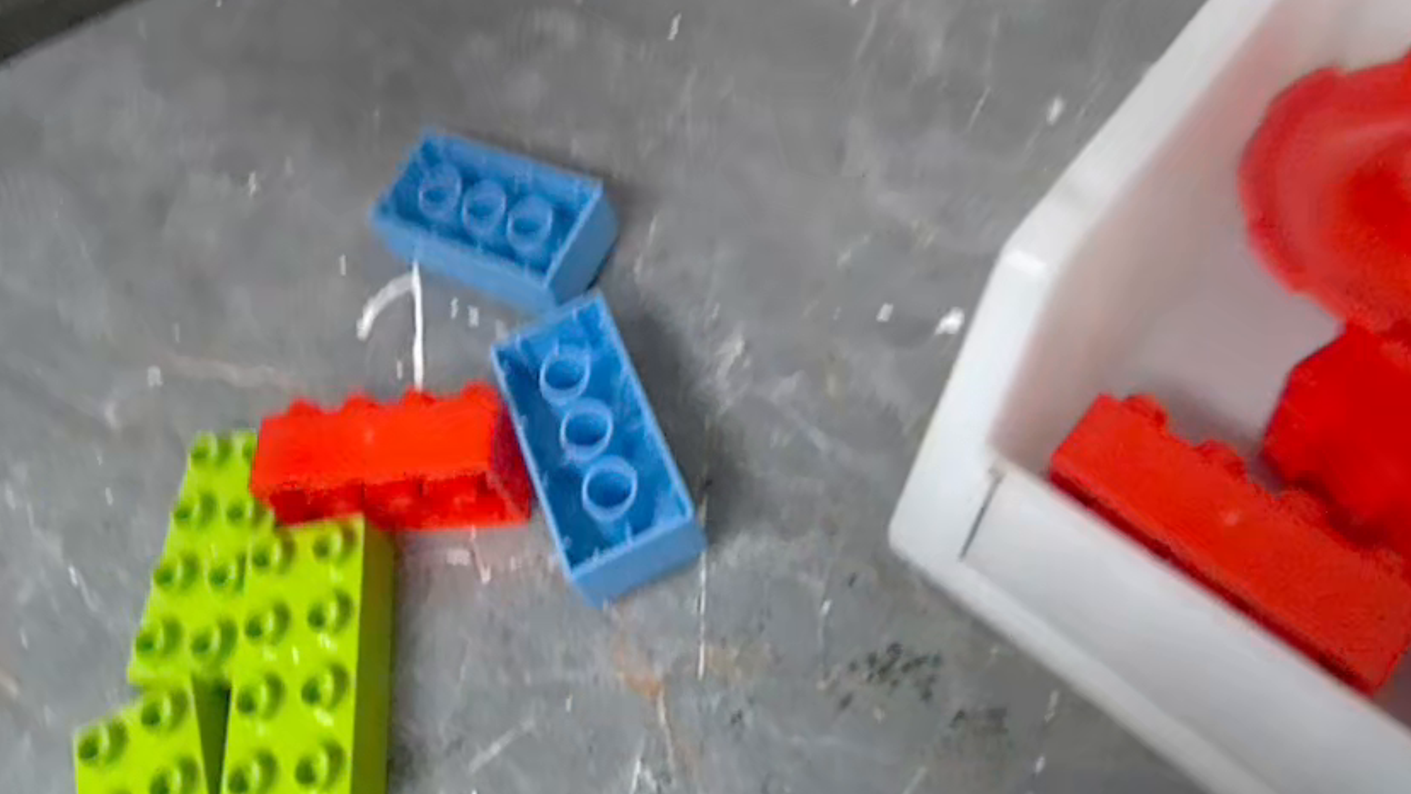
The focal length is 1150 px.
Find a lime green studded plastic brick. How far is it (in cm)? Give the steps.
Location: (307, 752)
Edge pixels: (229, 675), (389, 682)
Size in pixels = √((389 − 229)² + (682 − 675)²) = 160 px
True size ≈ 3.6 cm
Distance = focal length × true size / size in pixels = 1150 × 3.6 / 160 = 25.9 cm
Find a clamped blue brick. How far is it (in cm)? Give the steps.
Location: (614, 496)
Edge pixels: (537, 325), (649, 581)
Size in pixels = √((649 − 537)² + (581 − 325)²) = 279 px
True size ≈ 6.8 cm
Distance = focal length × true size / size in pixels = 1150 × 6.8 / 279 = 28.0 cm
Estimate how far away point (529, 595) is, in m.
0.280
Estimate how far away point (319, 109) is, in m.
0.394
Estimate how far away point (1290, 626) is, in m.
0.203
